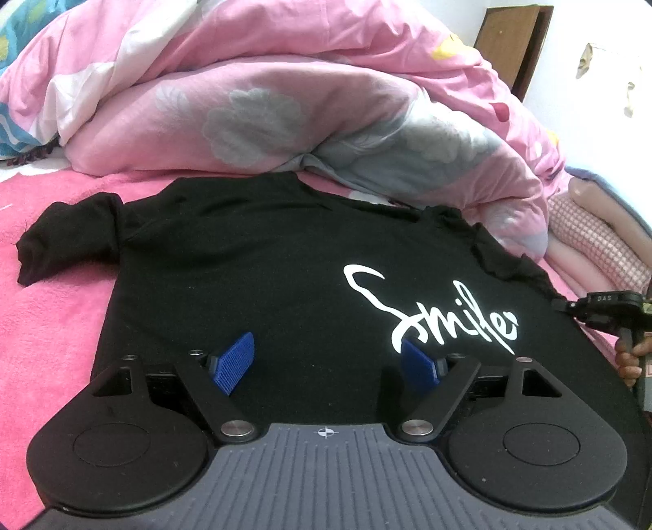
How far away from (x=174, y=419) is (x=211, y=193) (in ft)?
0.683

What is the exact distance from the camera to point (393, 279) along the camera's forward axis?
0.239 meters

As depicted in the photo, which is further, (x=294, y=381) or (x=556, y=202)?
(x=556, y=202)

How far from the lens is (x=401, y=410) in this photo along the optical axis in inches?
5.39

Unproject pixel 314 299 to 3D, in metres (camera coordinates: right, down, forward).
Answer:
(-0.008, 0.018, 0.180)

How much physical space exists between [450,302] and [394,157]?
206 millimetres

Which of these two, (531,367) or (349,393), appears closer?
(531,367)

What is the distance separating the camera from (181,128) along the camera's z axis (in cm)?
24.4

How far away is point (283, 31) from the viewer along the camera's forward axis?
23.4 centimetres

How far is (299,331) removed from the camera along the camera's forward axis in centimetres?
15.5

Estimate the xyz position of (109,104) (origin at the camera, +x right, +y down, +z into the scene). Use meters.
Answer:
(-0.214, -0.162, 0.213)

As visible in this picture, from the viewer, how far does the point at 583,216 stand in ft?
1.397

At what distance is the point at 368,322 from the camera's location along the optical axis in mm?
184

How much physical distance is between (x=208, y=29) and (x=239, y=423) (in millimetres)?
309

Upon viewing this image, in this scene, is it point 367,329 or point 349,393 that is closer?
point 349,393

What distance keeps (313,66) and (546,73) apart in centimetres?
202.3

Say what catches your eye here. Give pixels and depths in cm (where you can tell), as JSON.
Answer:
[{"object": "black T-shirt", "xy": [253, 265], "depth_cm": 17.9}, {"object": "rumpled pink duvet", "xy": [285, 102], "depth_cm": 27.8}, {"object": "bed", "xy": [53, 326]}]

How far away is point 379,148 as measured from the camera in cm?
34.9
